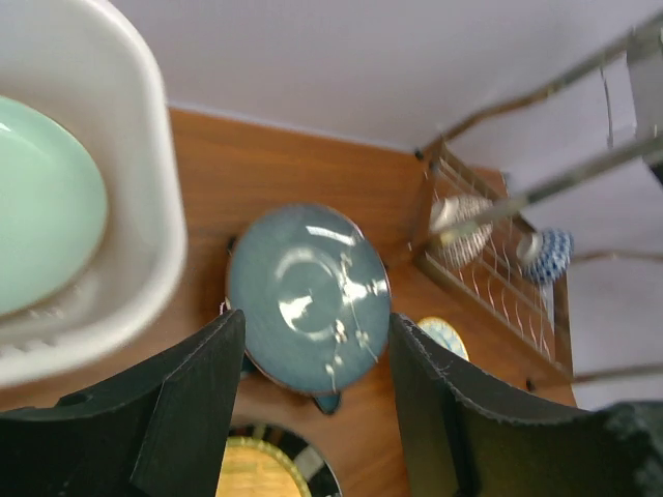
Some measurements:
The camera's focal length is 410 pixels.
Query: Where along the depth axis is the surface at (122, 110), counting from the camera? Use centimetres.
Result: 33.9 cm
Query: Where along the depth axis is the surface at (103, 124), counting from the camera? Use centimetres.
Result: 36.4 cm
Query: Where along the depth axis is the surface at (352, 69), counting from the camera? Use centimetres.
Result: 50.5 cm
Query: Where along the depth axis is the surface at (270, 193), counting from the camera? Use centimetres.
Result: 52.4 cm
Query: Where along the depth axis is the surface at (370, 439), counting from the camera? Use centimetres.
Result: 49.4 cm
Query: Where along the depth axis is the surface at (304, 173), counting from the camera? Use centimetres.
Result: 56.9 cm
